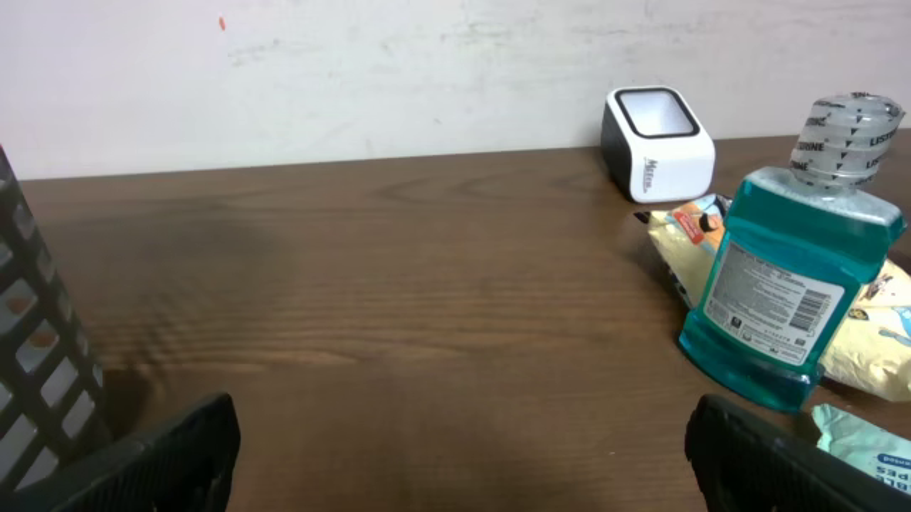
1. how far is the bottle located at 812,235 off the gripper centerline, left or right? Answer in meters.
right by 0.172
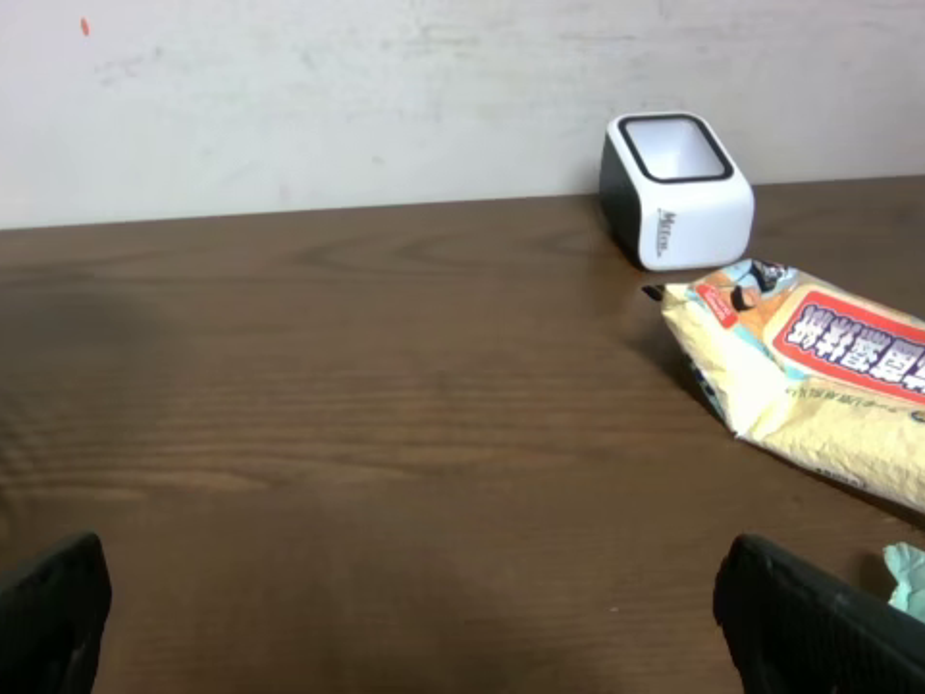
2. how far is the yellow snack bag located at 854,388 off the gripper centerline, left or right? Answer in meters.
right by 0.229
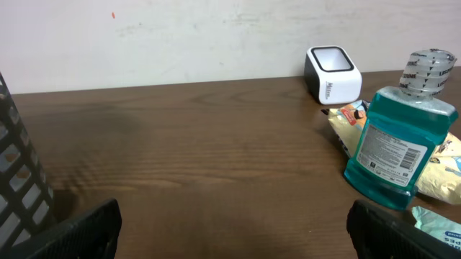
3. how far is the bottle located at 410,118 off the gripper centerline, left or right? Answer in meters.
right by 0.172
